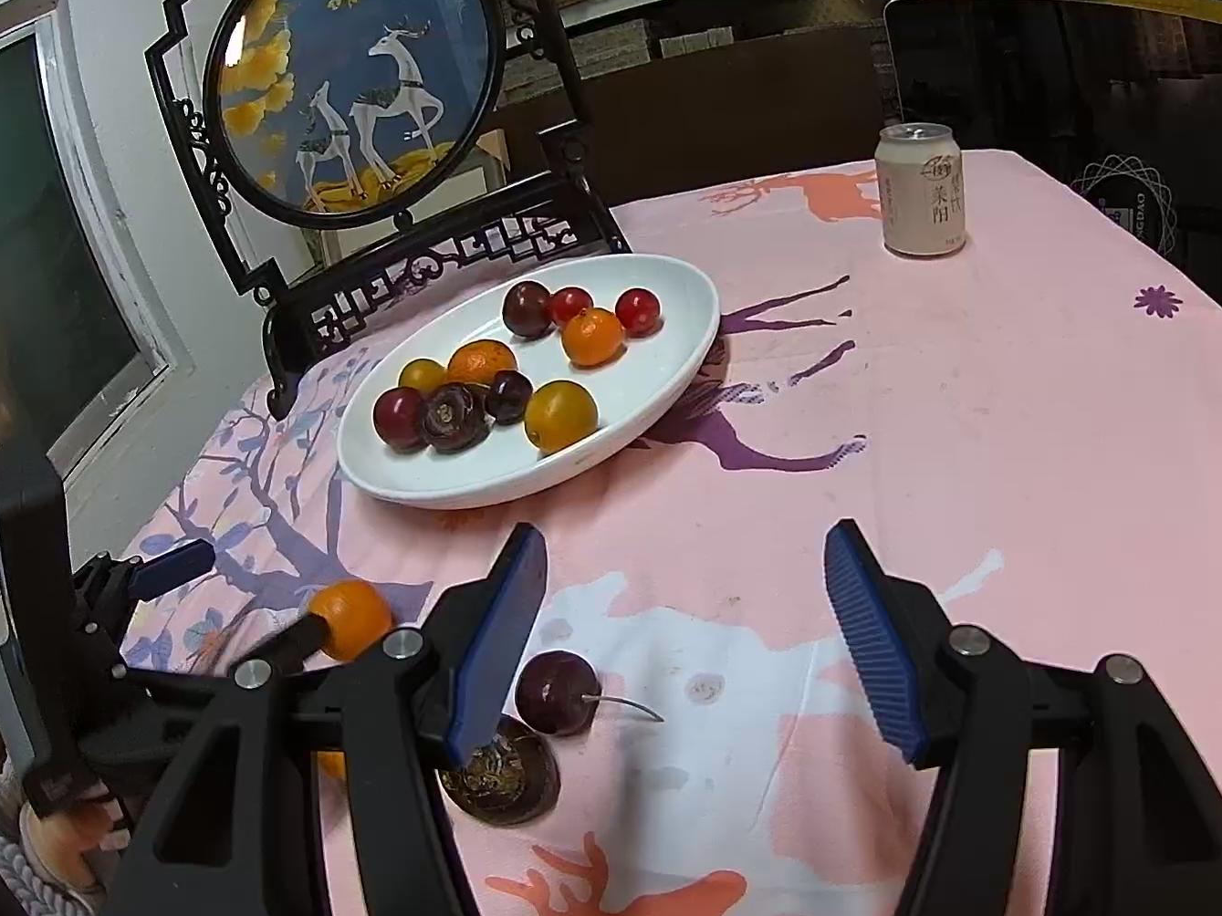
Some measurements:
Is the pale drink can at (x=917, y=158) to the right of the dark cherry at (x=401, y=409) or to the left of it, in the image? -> right
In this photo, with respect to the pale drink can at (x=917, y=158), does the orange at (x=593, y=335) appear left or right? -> left
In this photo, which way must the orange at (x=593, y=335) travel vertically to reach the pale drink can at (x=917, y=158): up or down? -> up
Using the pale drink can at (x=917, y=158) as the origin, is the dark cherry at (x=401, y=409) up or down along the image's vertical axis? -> down
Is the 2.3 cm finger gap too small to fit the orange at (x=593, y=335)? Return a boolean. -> true
